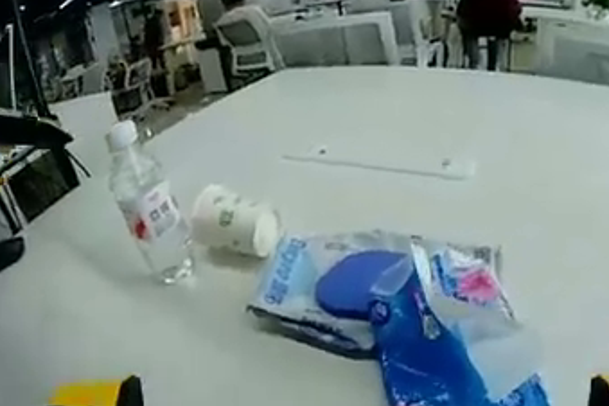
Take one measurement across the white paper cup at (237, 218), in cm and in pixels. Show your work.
True span ≈ 5.7 cm
Edge pixels: (226, 248), (246, 199)
Span in pixels = √((246 - 226)² + (248 - 199)²) = 53 px
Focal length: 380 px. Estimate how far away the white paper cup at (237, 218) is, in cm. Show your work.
Depth = focal length × true span / span in pixels = 380 × 5.7 / 53 = 40.9 cm
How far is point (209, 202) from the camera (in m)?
0.395
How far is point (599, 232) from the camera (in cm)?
37.4
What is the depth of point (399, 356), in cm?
25.8
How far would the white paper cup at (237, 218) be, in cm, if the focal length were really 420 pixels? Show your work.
Depth = focal length × true span / span in pixels = 420 × 5.7 / 53 = 45.2 cm
